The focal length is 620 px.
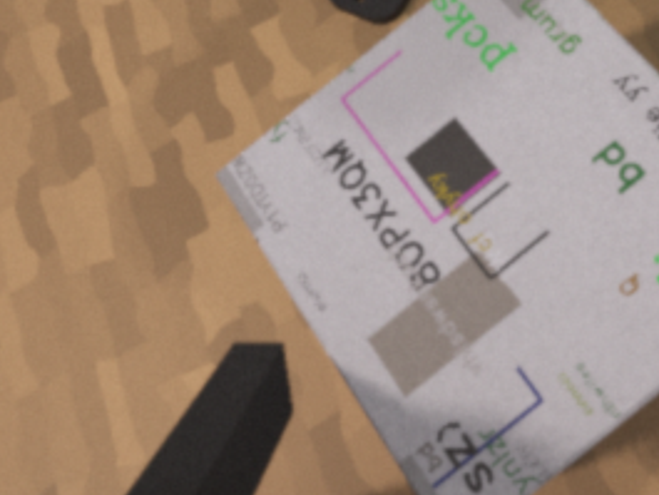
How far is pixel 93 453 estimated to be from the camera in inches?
7.63

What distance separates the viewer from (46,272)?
215 millimetres

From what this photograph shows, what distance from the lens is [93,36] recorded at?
22.8 cm

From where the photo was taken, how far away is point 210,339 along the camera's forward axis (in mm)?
184

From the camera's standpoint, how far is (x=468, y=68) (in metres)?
0.104
